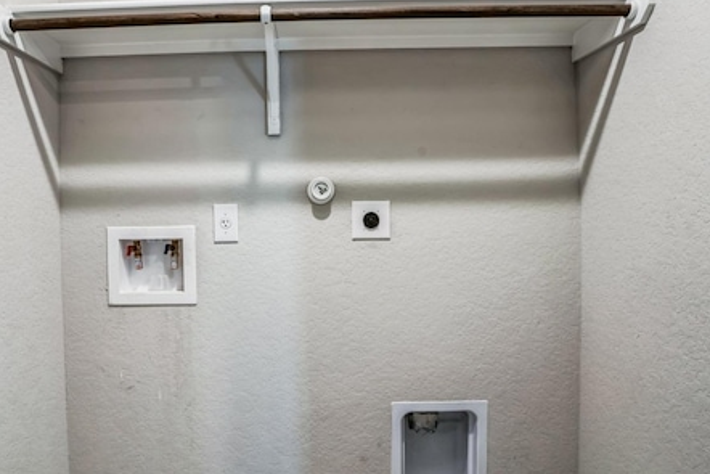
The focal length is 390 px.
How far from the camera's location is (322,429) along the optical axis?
1.32 m

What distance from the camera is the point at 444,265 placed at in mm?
1348

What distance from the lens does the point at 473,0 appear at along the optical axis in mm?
1087

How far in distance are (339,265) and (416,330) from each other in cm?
33

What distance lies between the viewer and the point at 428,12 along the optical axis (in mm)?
1027

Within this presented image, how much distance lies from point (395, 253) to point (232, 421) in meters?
0.78

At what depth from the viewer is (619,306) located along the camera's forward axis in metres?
1.24

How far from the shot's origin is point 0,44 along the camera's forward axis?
35.9 inches

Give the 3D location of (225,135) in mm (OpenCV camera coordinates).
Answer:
(-434, -333, 1243)

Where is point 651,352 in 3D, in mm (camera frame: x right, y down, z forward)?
(744, 297, 1135)

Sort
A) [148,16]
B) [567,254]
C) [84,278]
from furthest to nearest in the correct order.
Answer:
[567,254], [84,278], [148,16]

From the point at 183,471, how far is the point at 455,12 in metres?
1.60

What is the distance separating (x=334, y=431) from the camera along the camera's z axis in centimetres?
133

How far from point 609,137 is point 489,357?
0.76m

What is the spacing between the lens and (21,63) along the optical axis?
0.99 metres

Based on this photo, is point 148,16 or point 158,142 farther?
point 158,142

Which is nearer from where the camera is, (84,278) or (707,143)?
(707,143)

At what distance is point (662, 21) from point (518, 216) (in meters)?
0.59

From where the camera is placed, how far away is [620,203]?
4.00 feet

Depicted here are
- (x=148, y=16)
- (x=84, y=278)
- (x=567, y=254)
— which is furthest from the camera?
(x=567, y=254)

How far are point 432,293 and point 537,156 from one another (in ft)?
1.84

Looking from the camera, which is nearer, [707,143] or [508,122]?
[707,143]

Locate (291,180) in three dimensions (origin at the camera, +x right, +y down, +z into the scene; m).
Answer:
(-0.22, -0.18, 1.27)
